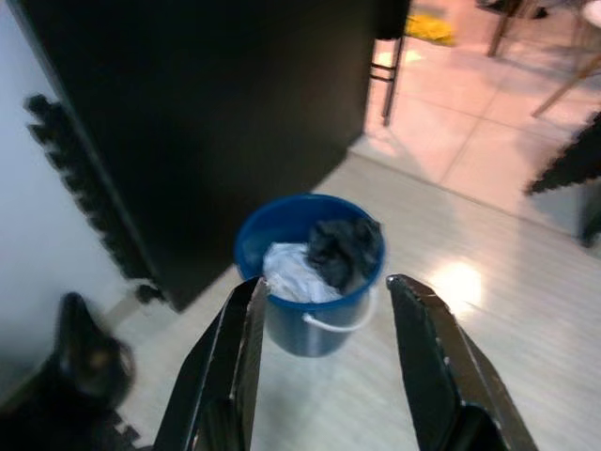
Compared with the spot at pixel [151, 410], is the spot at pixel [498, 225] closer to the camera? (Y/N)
N
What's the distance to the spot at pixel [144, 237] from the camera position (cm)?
About 74.7 cm
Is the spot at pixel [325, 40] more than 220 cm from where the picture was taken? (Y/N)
N
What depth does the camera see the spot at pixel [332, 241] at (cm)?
About 86.4 cm
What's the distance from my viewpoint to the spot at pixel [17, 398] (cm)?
About 80.0 cm
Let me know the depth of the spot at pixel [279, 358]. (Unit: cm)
About 90.8 cm
